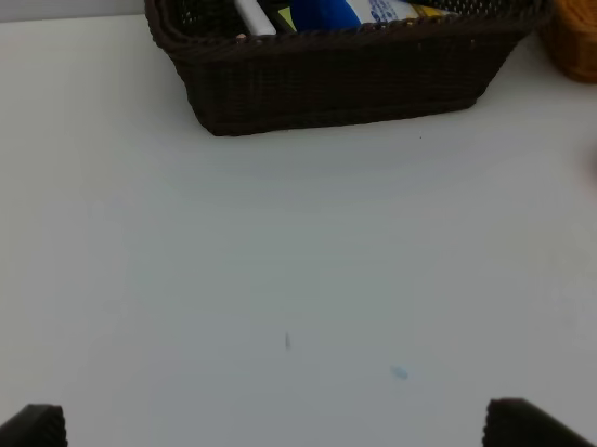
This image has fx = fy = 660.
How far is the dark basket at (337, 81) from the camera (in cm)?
51.8
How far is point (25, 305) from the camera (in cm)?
44.7
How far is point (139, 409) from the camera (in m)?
0.404
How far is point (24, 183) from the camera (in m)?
0.512
